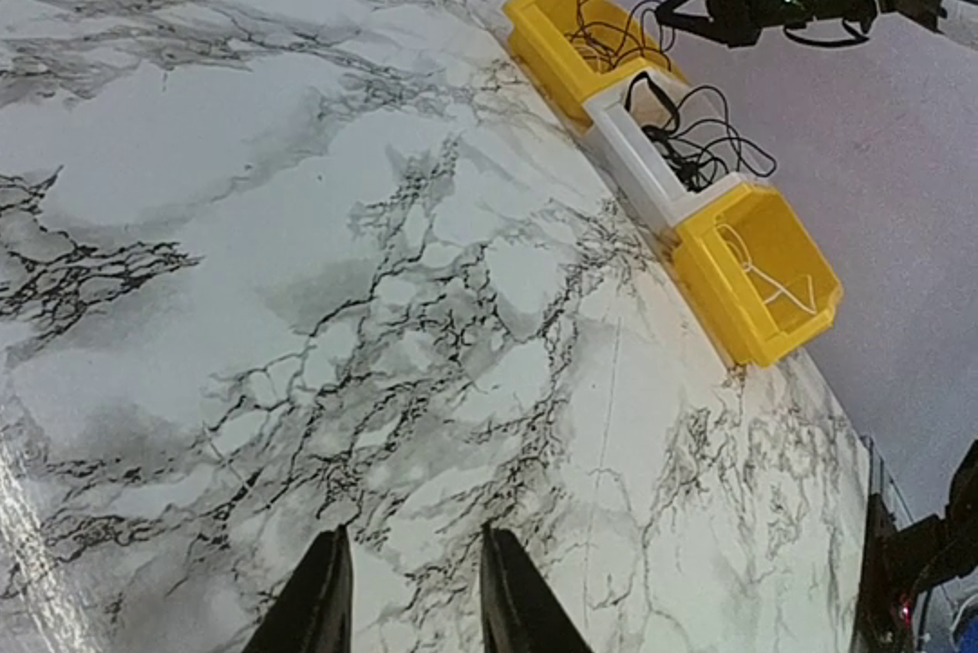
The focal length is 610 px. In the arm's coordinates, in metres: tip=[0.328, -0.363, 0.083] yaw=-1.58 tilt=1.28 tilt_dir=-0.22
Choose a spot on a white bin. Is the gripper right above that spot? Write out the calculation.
White bin: pixel (635, 147)
Where the gripper would land: (256, 611)
Error right in the picture ≈ 0.223 m
Error up in the picture ≈ 0.326 m
Picture right, in the arm's axes = (cos(yaw), sin(yaw)) = (cos(-1.58), sin(-1.58)) = (-0.009, -1.000)
Picture up, in the arm's axes = (-sin(yaw), cos(yaw)) = (1.000, -0.009)
Move = error right · picture right + error up · picture up = 0.223 · (-0.009, -1.000) + 0.326 · (1.000, -0.009) = (0.324, -0.226) m
Target = tip + move = (0.328, -0.363) + (0.324, -0.226) = (0.652, -0.589) m
Length of the move = √(0.324² + (-0.226)²) = 0.395 m
Lined up (within 0.02 m)? 0.395 ≥ 0.02, so no
